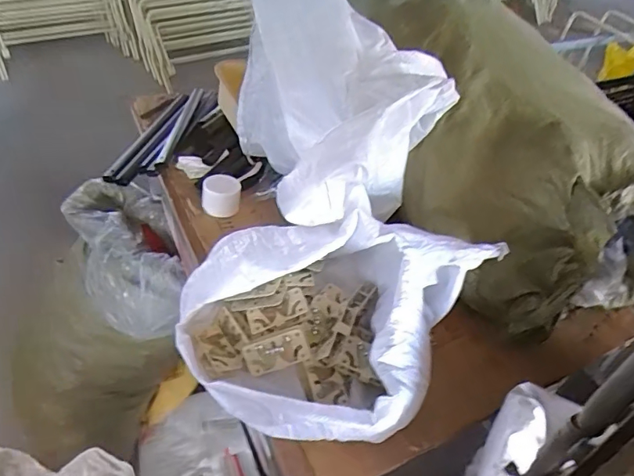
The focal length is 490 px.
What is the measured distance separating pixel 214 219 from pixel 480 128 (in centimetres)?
46.6

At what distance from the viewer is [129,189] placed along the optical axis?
135.6 centimetres

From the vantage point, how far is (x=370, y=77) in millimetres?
570

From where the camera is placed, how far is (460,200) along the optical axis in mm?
724

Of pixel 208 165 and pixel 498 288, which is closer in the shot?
pixel 498 288

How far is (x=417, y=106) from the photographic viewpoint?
562 mm

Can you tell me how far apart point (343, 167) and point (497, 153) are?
323mm

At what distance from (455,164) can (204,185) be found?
0.426 m

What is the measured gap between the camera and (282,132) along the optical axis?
840mm

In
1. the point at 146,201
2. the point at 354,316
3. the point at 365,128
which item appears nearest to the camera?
the point at 365,128

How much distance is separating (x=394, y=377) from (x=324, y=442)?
0.407 feet

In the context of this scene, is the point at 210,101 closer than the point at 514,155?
No

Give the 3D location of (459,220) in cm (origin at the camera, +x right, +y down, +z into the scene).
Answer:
(20.8, -2.6, 71.1)

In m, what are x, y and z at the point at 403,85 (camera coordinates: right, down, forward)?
(0.097, -0.171, 0.547)

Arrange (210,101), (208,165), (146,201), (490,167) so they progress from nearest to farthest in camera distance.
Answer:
1. (490,167)
2. (208,165)
3. (210,101)
4. (146,201)

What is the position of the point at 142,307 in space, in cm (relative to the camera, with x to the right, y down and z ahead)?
(-40.4, 16.0, 112.8)

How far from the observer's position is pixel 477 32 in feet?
2.894

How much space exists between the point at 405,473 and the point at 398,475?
2.1 centimetres

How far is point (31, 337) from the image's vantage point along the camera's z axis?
1287 mm

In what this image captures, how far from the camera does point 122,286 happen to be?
1.115 meters

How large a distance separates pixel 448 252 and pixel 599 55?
2.128 meters

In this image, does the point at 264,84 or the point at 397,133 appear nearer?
the point at 397,133

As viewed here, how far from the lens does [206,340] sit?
0.633 metres
